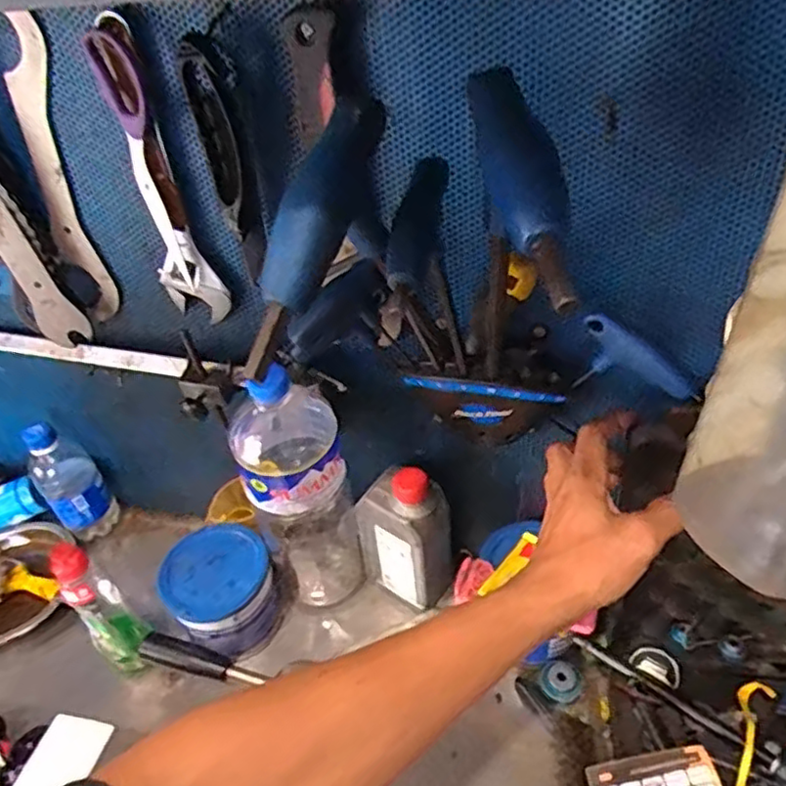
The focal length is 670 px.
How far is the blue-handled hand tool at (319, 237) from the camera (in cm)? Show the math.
Edges: (385, 109), (244, 378)
True size across the view ~ 13.8 cm
Size in pixels = sqrt((385 - 244)**2 + (378 - 109)**2) = 304 px
Depth = focal length * true size / size in pixels = 670 * 13.8 / 304 = 30.4 cm
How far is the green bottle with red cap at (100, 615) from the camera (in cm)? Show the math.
Edges: (51, 549), (145, 665)
True size across the view ~ 14.4 cm
Size in pixels = sqrt((145 - 51)**2 + (665 - 549)**2) = 149 px
Depth = focal length * true size / size in pixels = 670 * 14.4 / 149 = 64.8 cm
